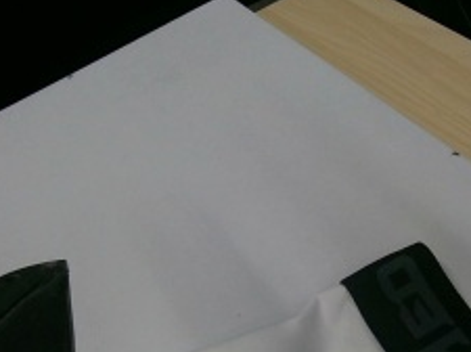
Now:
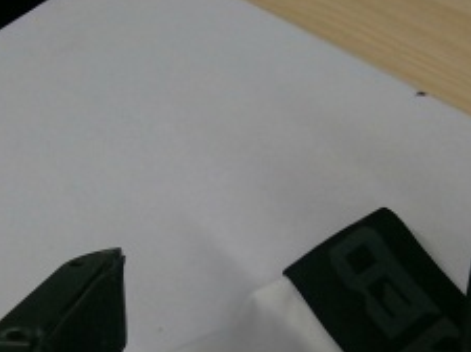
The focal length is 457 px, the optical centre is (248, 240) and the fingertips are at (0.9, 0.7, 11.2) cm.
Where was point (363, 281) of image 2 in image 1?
[399, 295]
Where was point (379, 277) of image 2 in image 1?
[412, 293]
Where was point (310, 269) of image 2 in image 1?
[361, 281]
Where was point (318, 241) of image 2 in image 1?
[368, 262]
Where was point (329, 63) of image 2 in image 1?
[383, 120]
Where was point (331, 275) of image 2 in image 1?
[377, 288]
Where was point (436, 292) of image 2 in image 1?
[453, 309]
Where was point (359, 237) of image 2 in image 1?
[399, 262]
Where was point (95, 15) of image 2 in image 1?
[189, 52]
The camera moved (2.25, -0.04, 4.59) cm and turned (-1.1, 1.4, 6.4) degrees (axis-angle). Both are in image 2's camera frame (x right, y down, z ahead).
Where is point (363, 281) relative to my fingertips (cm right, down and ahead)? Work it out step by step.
In image 1: (399, 295)
Lens distortion: small
Corrected for the turn = (399, 295) rotated by (1.1, -1.4, -6.4) degrees = (391, 269)
Shift in x = 391 - 363 = 28 px
Pixels from centre = 391 - 248 = 143 px
Depth = (focal length × move right - pixels from centre × move ahead) / shift = (457 × 2.25 - 143 × 4.59) / 28 = (1028.25 - 656.37) / 28 = 371.88 / 28 = 13.3 cm
Right of the camera = (x - centre x) × depth / focal length = (363 - 248) × 13.3 / 457 = 3.3 cm
Down from the camera = (y - centre y) × depth / focal length = (281 - 240) × 13.3 / 457 = 1.2 cm
From the fingertips = (right, down, depth) - fingertips = (3.3, 1.2, 13.3) - (0.9, 0.7, 11.2) = (2.4, 0.5, 2.1) cm
Would closing now pinch that exact spot? no
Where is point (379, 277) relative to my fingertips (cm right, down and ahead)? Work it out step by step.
In image 1: (412, 293)
Lens distortion: small
Corrected for the turn = (412, 293) rotated by (1.1, -1.4, -6.4) degrees = (404, 266)
Shift in x = 404 - 379 = 25 px
Pixels from centre = 404 - 248 = 156 px
Depth = (focal length × move right - pixels from centre × move ahead) / shift = (457 × 2.25 - 156 × 4.59) / 25 = (1028.25 - 716.04) / 25 = 312.21 / 25 = 12.5 cm
Right of the camera = (x - centre x) × depth / focal length = (379 - 248) × 12.5 / 457 = 3.6 cm
Down from the camera = (y - centre y) × depth / focal length = (277 - 240) × 12.5 / 457 = 1.0 cm
From the fingertips = (right, down, depth) - fingertips = (3.6, 1.0, 12.5) - (0.9, 0.7, 11.2) = (2.7, 0.3, 1.3) cm
Would closing now pinch that exact spot? maybe
